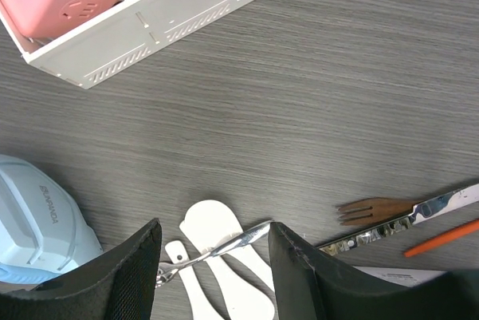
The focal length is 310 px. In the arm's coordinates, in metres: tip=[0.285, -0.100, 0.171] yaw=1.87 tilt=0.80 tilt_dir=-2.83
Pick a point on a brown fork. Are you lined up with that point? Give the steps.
Brown fork: at (375, 210)
Going straight down, the gripper lands at: (222, 197)
Offset right in the picture ≈ 0.148 m
Offset up in the picture ≈ -0.012 m
Picture right, in the arm's axes = (cos(yaw), sin(yaw)) = (cos(1.87), sin(1.87)) = (-0.295, 0.956)
Picture up, in the arm's axes = (-sin(yaw), cos(yaw)) = (-0.956, -0.295)
Move = offset right · picture right + offset up · picture up = 0.148 · (-0.295, 0.956) + (-0.012) · (-0.956, -0.295) = (-0.032, 0.145) m
Goal = tip + move = (0.285, -0.100) + (-0.032, 0.145) = (0.253, 0.045) m
Length of the move = √((-0.032)² + 0.145²) = 0.148 m
Lined up (within 0.02 m)? 0.148 ≥ 0.02, so no
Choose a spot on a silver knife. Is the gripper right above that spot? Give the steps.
Silver knife: at (444, 203)
Going straight down, the gripper lands at: (222, 197)
Offset right in the picture ≈ 0.209 m
Offset up in the picture ≈ -0.006 m
Picture right, in the arm's axes = (cos(yaw), sin(yaw)) = (cos(1.87), sin(1.87)) = (-0.295, 0.956)
Picture up, in the arm's axes = (-sin(yaw), cos(yaw)) = (-0.956, -0.295)
Move = offset right · picture right + offset up · picture up = 0.209 · (-0.295, 0.956) + (-0.006) · (-0.956, -0.295) = (-0.056, 0.202) m
Goal = tip + move = (0.285, -0.100) + (-0.056, 0.202) = (0.229, 0.102) m
Length of the move = √((-0.056)² + 0.202²) = 0.210 m
Lined up (within 0.02 m)? 0.210 ≥ 0.02, so no
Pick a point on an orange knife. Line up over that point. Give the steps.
Orange knife: at (426, 244)
Going straight down, the gripper lands at: (222, 197)
Offset right in the picture ≈ 0.199 m
Offset up in the picture ≈ -0.047 m
Picture right, in the arm's axes = (cos(yaw), sin(yaw)) = (cos(1.87), sin(1.87)) = (-0.295, 0.956)
Picture up, in the arm's axes = (-sin(yaw), cos(yaw)) = (-0.956, -0.295)
Move = offset right · picture right + offset up · picture up = 0.199 · (-0.295, 0.956) + (-0.047) · (-0.956, -0.295) = (-0.014, 0.204) m
Goal = tip + move = (0.285, -0.100) + (-0.014, 0.204) = (0.271, 0.104) m
Length of the move = √((-0.014)² + 0.204²) = 0.204 m
Lined up already (within 0.02 m)? 0.204 ≥ 0.02, so no
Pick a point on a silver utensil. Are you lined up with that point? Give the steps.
Silver utensil: at (168, 270)
Going straight down, the gripper lands at: (222, 197)
Offset right in the picture ≈ -0.053 m
Offset up in the picture ≈ -0.074 m
Picture right, in the arm's axes = (cos(yaw), sin(yaw)) = (cos(1.87), sin(1.87)) = (-0.295, 0.956)
Picture up, in the arm's axes = (-sin(yaw), cos(yaw)) = (-0.956, -0.295)
Move = offset right · picture right + offset up · picture up = -0.053 · (-0.295, 0.956) + (-0.074) · (-0.956, -0.295) = (0.086, -0.029) m
Goal = tip + move = (0.285, -0.100) + (0.086, -0.029) = (0.371, -0.129) m
Length of the move = √(0.086² + (-0.029)²) = 0.091 m
Lined up (within 0.02 m)? 0.091 ≥ 0.02, so no
